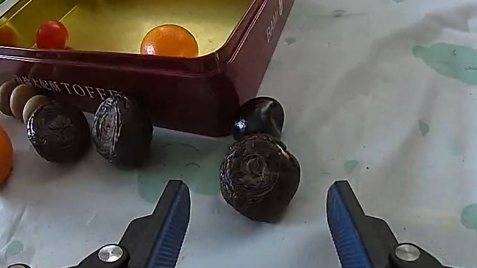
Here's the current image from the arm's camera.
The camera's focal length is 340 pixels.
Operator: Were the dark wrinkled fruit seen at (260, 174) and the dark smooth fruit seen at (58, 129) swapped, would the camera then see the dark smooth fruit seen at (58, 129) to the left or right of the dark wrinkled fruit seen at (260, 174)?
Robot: right
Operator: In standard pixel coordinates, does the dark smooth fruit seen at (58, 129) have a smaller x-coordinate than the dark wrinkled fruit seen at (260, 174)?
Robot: yes
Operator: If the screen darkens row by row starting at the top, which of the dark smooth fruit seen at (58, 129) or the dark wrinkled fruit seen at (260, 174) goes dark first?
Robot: the dark smooth fruit
